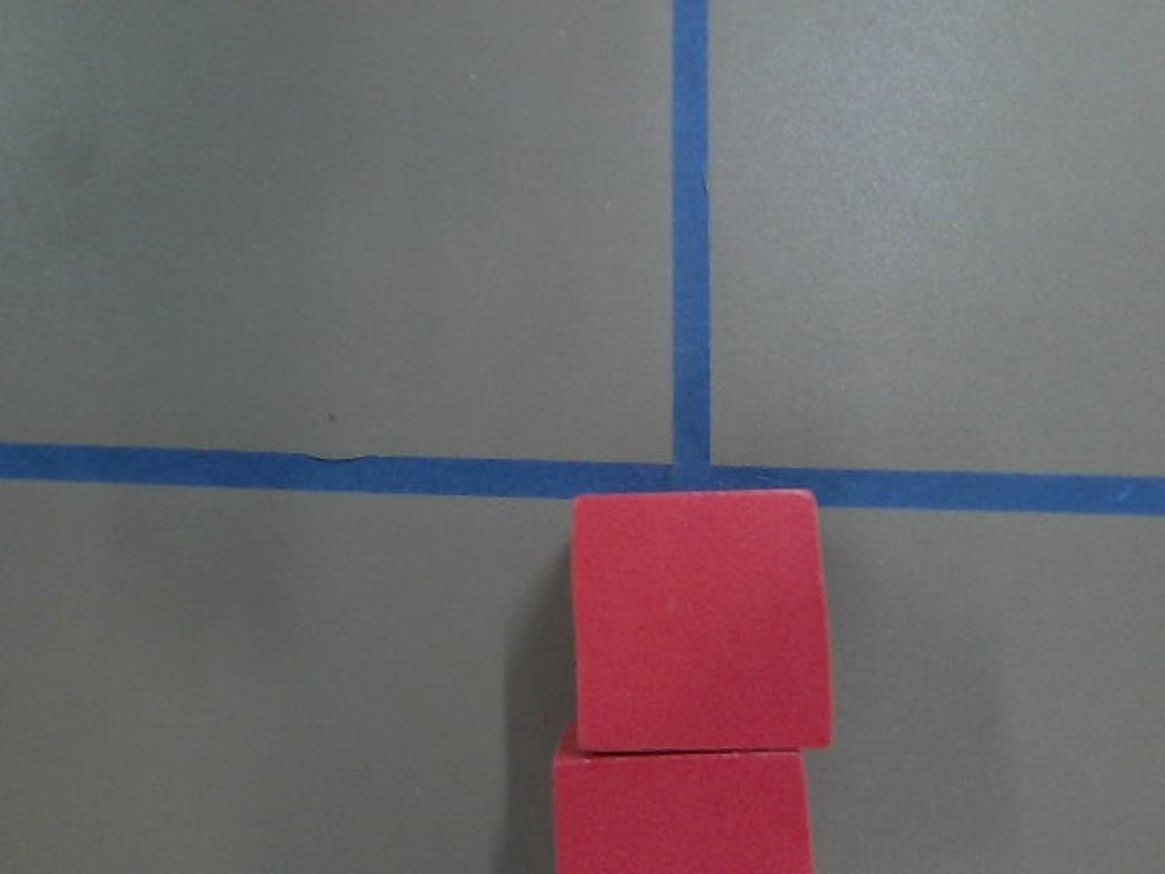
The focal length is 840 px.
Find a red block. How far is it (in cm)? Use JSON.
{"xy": [701, 636], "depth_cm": 16.8}
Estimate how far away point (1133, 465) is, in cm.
21.5
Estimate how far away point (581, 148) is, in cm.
23.7
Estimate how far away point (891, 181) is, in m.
0.23
